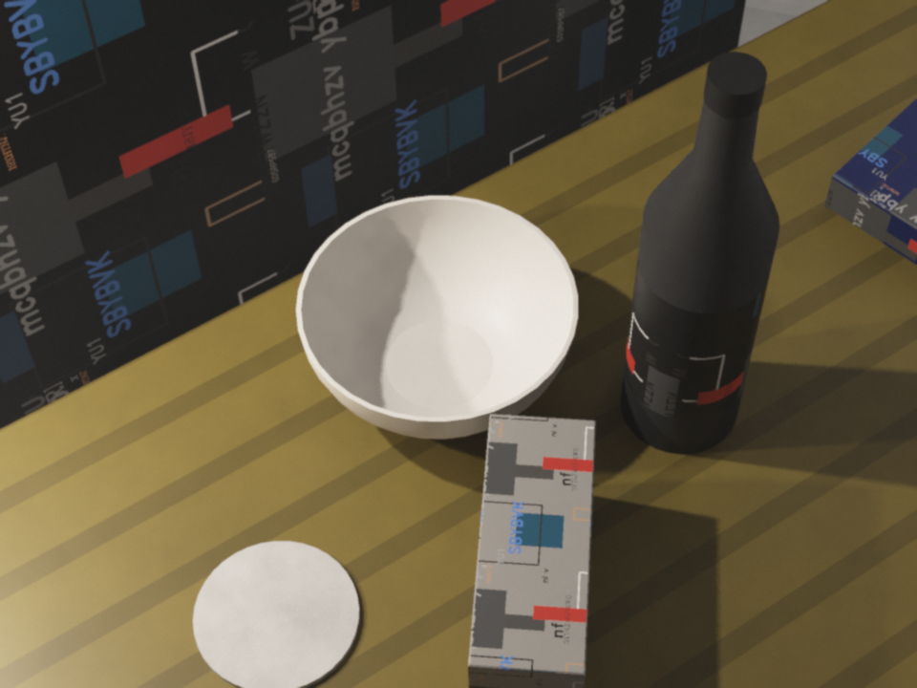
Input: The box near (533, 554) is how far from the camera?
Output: ~91.7 centimeters
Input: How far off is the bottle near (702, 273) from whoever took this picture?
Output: ~90.4 centimeters
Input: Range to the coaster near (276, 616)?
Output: ~98.7 centimeters
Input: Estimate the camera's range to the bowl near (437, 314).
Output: ~111.4 centimeters
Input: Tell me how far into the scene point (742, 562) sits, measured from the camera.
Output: ~100.9 centimeters
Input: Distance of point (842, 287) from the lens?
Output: ~113.0 centimeters
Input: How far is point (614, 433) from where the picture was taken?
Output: ~106.4 centimeters
